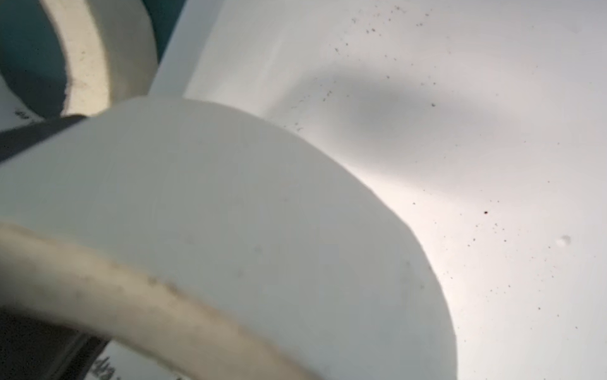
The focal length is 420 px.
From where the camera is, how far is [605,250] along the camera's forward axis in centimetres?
18.6

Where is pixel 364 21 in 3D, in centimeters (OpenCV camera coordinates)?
(2.9, -7.1, 19.3)

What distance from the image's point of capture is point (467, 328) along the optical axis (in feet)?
0.716

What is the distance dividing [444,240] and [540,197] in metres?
0.051

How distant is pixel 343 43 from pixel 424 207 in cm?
8.3

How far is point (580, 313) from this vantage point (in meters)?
0.198

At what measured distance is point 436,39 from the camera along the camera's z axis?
0.185 meters

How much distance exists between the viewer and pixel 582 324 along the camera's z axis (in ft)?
0.652

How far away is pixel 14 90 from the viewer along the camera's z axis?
0.259m

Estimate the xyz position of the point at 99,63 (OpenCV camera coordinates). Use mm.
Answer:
(-84, -50, 201)

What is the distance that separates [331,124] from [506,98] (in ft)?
0.273

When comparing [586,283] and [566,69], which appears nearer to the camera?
[566,69]

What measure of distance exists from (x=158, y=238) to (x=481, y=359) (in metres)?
0.214

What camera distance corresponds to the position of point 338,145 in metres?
0.212

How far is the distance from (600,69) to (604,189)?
0.052m

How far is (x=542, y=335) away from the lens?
0.207 m

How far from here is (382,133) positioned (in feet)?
0.669

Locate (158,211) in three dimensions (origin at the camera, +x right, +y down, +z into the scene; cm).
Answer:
(-2.1, 0.3, 6.7)

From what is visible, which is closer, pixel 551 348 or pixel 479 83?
pixel 479 83

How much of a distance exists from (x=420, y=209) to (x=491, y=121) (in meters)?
0.052

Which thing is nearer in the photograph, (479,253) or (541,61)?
(541,61)
